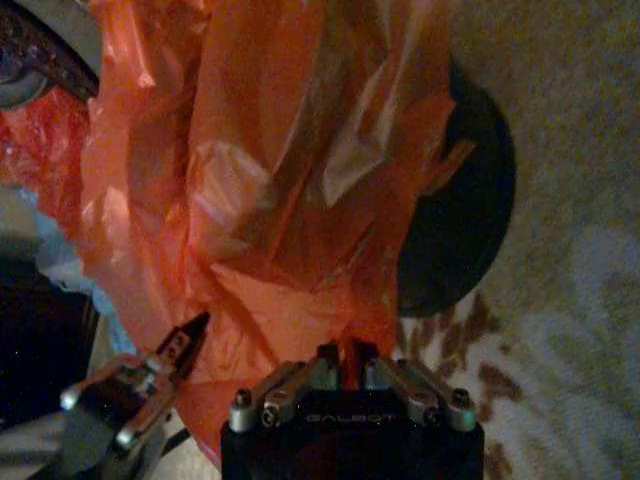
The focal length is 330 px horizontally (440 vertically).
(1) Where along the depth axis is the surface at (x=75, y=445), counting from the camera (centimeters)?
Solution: 15.9
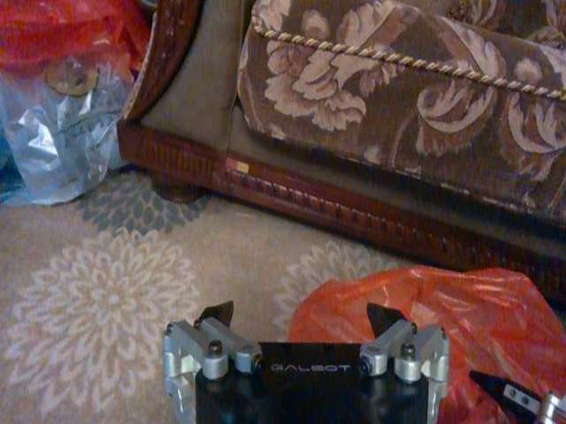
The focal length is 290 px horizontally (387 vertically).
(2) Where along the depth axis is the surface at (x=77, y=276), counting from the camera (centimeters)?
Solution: 59.4
